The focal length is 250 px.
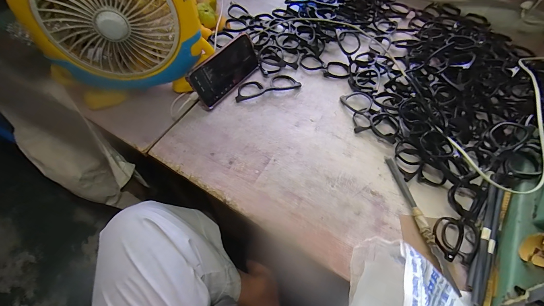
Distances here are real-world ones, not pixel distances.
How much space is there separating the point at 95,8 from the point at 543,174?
2.376 feet

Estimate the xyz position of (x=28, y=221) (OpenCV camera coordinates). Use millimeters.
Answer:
(-983, 276, 1023)

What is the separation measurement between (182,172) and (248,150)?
0.12m

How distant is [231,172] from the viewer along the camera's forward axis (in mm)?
438

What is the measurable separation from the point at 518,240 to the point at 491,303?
104mm

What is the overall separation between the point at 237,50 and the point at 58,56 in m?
0.29

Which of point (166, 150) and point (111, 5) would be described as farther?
point (166, 150)

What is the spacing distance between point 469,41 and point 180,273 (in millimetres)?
744

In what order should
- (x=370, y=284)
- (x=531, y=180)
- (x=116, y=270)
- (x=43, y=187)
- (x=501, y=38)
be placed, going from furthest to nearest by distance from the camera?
(x=43, y=187), (x=501, y=38), (x=531, y=180), (x=116, y=270), (x=370, y=284)

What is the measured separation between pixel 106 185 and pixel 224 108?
1.920 ft

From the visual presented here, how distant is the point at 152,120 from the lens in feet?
1.56

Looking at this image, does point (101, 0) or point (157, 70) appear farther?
point (157, 70)

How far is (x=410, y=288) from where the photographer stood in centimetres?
19.3

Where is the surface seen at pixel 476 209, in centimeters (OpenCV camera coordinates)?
(34.5, 9.6, 42.8)

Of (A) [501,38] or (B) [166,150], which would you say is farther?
(A) [501,38]

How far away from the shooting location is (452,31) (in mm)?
561

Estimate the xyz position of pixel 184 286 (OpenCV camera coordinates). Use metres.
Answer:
(-0.136, 0.208, 0.395)

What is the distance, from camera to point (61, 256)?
40.77 inches

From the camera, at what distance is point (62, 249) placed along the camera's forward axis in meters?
1.04

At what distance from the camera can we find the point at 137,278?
14.01 inches

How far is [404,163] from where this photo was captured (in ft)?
1.51

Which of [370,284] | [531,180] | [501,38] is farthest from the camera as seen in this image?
[501,38]

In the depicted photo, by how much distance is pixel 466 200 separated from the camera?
1.456ft
